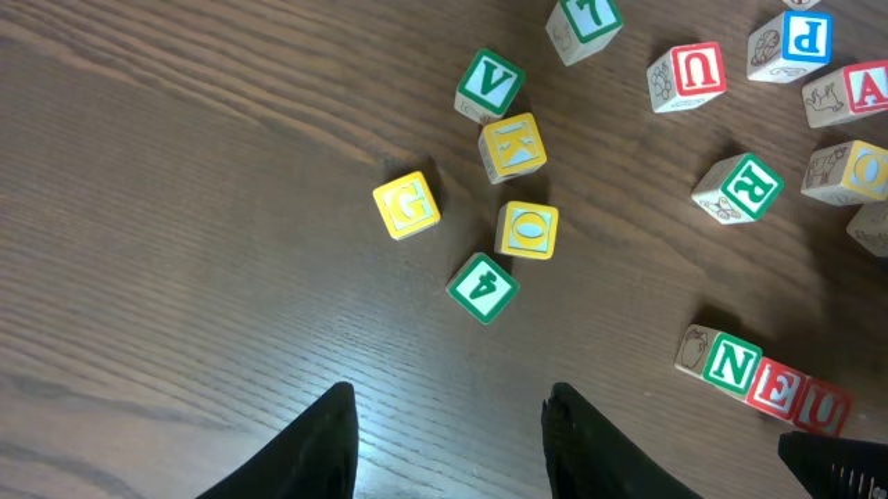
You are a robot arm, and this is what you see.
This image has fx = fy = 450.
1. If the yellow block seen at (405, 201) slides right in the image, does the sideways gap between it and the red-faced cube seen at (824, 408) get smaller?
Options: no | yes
yes
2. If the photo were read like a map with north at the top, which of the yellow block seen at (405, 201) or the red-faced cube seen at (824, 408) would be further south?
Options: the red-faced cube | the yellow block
the red-faced cube
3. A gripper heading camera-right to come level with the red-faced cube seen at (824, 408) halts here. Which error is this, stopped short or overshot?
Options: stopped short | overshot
stopped short
